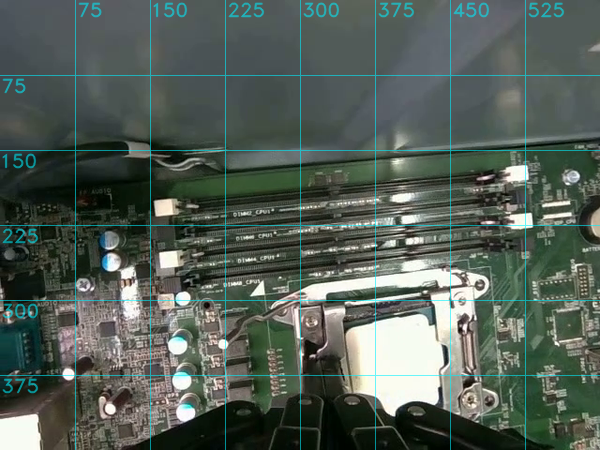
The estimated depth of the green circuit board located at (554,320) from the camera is 0.181 m.
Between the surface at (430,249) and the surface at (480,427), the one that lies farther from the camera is the surface at (430,249).
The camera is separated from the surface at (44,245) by 0.158 m.
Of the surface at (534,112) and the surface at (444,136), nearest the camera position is the surface at (534,112).
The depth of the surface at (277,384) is 0.168 m.
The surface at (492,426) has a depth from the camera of 0.178 m.
